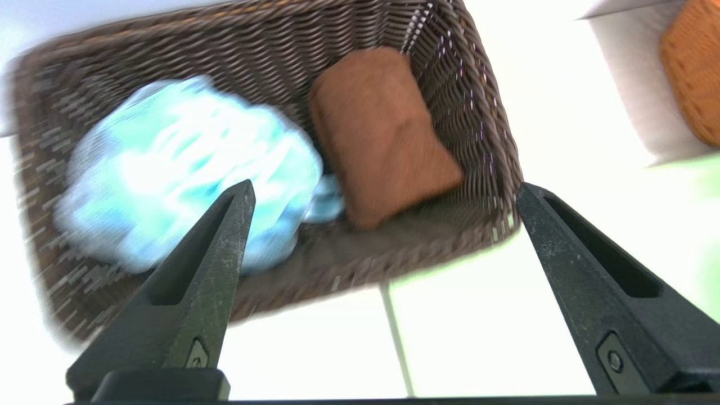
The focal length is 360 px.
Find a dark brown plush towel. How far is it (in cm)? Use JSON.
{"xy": [396, 167], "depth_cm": 27.6}
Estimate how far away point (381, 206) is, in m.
0.278
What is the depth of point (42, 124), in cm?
22.4
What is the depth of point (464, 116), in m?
0.259
